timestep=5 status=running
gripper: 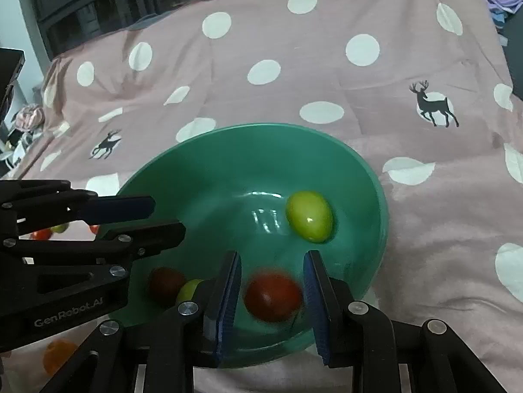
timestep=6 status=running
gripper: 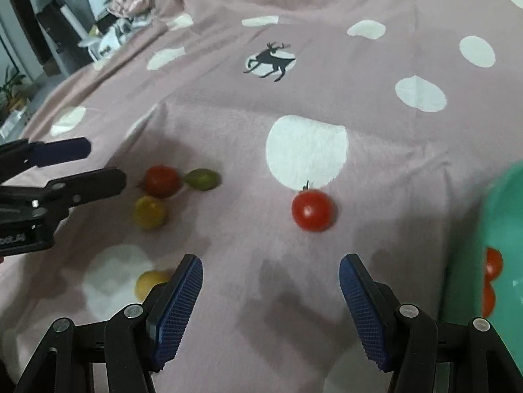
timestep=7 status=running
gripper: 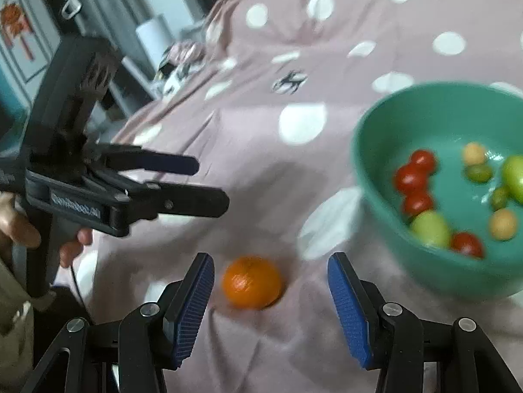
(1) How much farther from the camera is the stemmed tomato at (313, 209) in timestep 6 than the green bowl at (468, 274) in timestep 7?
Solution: 8.0 cm.
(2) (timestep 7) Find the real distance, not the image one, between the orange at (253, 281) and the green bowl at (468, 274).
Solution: 13.6 cm.
